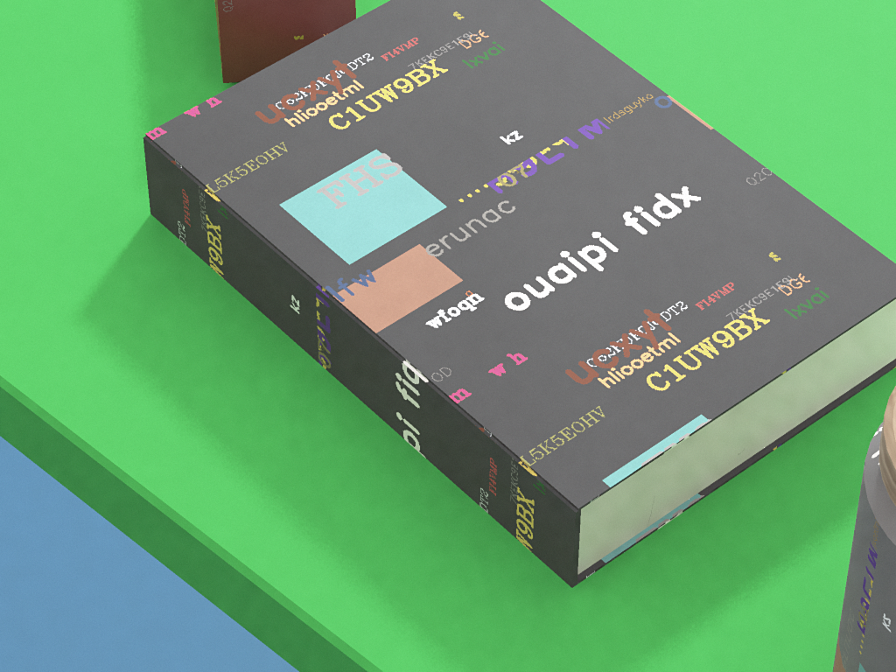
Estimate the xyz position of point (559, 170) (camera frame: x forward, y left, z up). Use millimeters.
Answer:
(942, -35, 52)

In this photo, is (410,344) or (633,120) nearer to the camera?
(410,344)

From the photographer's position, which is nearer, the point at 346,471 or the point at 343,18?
the point at 346,471

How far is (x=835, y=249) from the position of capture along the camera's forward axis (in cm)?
91.8

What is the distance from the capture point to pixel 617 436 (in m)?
0.866

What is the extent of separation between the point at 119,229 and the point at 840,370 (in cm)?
23.6

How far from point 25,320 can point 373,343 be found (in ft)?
0.394

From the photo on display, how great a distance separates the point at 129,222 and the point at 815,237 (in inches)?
8.69

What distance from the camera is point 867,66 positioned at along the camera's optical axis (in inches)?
40.49

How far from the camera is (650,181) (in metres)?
0.939

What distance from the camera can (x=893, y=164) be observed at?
0.995 m

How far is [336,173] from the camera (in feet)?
3.087

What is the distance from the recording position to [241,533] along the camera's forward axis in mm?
886

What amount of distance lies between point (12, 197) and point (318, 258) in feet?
0.409

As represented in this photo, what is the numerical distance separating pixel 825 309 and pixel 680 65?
6.15 inches

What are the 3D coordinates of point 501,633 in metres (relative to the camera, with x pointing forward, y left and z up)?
(0.860, -0.015, -0.085)

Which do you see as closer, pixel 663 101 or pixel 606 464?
pixel 606 464

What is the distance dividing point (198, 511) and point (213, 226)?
101mm

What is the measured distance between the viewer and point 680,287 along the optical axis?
90.7 centimetres

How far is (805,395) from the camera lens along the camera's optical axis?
0.906 meters

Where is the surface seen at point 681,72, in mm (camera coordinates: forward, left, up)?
(1026, -79, 89)
